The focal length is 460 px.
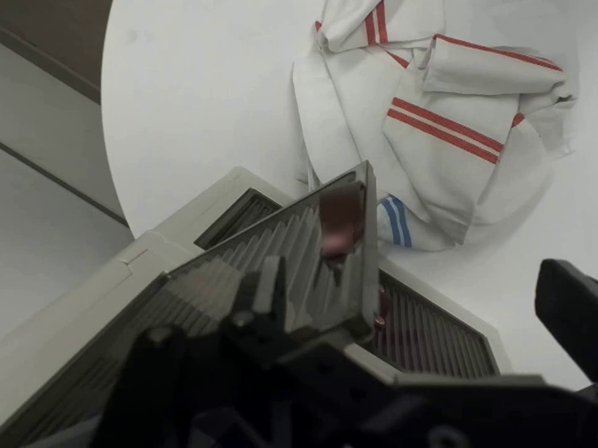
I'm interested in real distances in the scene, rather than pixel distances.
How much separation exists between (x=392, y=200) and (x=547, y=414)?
481mm

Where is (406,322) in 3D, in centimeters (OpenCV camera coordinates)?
(13.2, 12.1, 55.2)

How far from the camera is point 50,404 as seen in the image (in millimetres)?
250

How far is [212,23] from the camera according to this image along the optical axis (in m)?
0.619

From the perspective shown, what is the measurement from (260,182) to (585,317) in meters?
0.556

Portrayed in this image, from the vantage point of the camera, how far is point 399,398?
0.275 ft

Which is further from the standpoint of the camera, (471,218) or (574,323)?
(471,218)

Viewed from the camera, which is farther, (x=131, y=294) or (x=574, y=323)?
(x=131, y=294)

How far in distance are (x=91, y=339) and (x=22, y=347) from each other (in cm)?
3.8

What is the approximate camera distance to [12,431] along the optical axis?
23.0 cm

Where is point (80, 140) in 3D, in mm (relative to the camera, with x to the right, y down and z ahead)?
(-535, -206, 1154)

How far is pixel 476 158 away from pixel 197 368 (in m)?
0.471

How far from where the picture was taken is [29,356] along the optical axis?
0.874 feet

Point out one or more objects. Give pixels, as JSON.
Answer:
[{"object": "door", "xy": [291, 242]}]

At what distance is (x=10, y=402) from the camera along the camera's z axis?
240 millimetres

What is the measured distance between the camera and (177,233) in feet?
1.473

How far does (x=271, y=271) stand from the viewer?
5.69 inches

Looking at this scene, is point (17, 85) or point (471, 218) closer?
point (471, 218)
